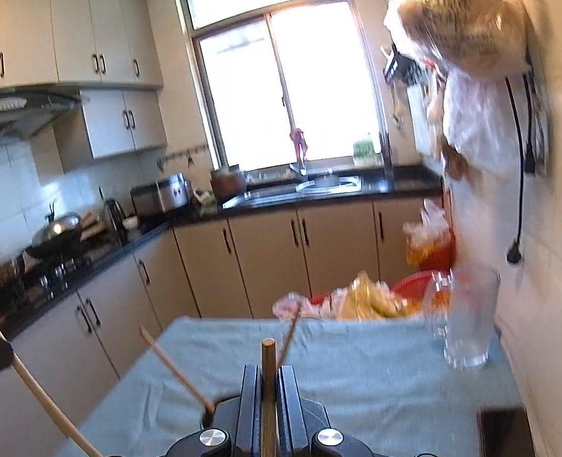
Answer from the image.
camera distance: pixel <100, 227> less than pixel <330, 351>?
Nope

Quick one: depth of pixel <313, 20>, in feet? No need to be exact.
6 ft

Pixel <295, 111>: less than 11 ft from camera?
Yep

At what distance from the camera does pixel <122, 174> appear, in feet? No need to be exact.
7 ft

